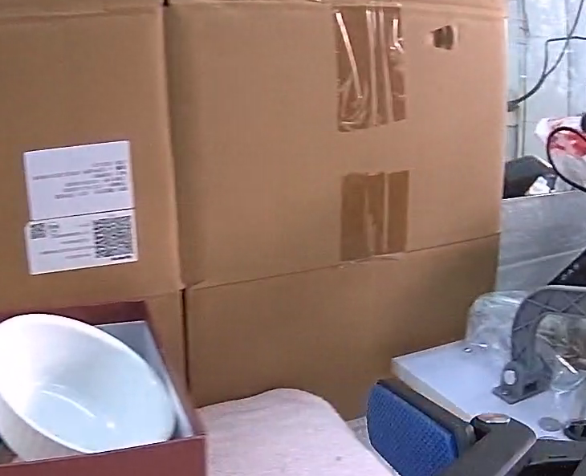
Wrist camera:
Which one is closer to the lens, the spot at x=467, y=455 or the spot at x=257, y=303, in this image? spot at x=467, y=455
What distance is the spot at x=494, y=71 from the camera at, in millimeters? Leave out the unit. 502
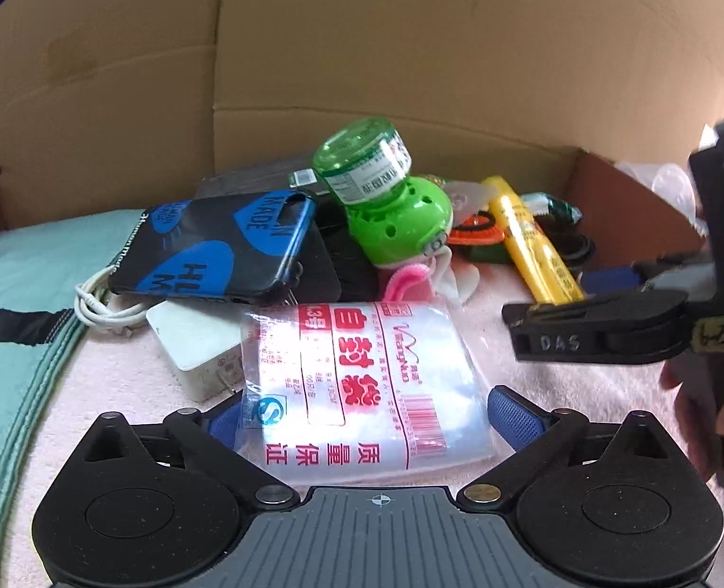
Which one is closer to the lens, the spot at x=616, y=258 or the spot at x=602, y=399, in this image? spot at x=602, y=399
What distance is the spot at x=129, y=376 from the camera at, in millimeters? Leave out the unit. 140
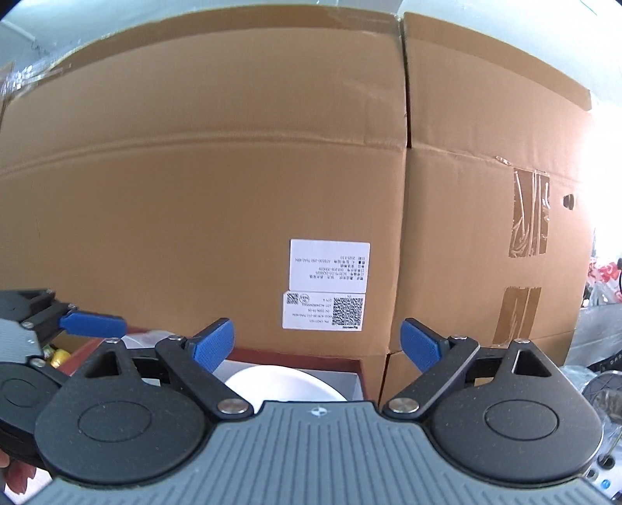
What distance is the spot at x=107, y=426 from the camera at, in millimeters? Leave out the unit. 40
